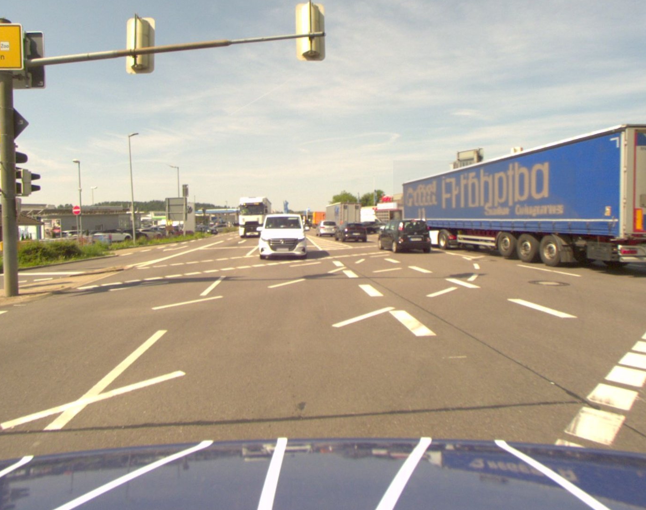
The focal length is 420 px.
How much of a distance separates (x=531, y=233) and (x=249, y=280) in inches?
388

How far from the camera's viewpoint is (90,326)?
23.0ft

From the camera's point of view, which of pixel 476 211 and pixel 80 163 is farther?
pixel 80 163

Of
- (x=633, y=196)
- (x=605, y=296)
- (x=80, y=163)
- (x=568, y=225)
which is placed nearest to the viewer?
(x=605, y=296)

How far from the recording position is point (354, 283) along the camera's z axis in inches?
447

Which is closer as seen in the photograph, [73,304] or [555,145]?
[73,304]

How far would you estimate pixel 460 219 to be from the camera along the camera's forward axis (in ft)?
67.8

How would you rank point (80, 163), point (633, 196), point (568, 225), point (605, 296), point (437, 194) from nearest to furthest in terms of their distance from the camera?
1. point (605, 296)
2. point (633, 196)
3. point (568, 225)
4. point (437, 194)
5. point (80, 163)

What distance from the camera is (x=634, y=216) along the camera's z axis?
11.3 metres

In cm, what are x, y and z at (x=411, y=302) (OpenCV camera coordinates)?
(171, 93, 881)

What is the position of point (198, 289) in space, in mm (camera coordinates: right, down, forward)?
(-3214, 862, 10622)

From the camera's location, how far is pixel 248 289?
34.5ft

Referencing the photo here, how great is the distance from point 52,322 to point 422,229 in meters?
15.6

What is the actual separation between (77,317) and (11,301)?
100 inches

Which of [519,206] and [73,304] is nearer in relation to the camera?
[73,304]

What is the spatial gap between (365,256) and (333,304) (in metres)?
11.0

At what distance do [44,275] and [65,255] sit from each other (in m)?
4.65

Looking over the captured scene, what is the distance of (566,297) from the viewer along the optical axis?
31.8 ft

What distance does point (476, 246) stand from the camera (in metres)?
21.4

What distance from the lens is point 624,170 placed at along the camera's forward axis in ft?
37.7

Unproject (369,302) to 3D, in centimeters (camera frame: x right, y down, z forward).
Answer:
(87, 93, 879)

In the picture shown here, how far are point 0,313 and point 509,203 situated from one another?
53.3 feet

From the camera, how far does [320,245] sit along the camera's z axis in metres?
26.7
